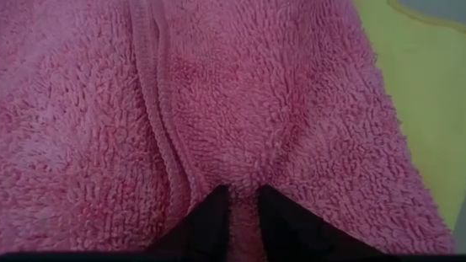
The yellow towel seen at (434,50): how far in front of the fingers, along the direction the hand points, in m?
0.044 m
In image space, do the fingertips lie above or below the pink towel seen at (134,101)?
Below
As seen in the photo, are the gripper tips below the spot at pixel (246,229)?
No
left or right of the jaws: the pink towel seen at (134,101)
Left
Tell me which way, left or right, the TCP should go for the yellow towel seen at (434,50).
Right
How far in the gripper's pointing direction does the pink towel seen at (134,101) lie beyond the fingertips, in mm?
16 mm
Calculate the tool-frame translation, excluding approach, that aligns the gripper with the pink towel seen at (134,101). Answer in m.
Left 0.047 m, then up 0.037 m
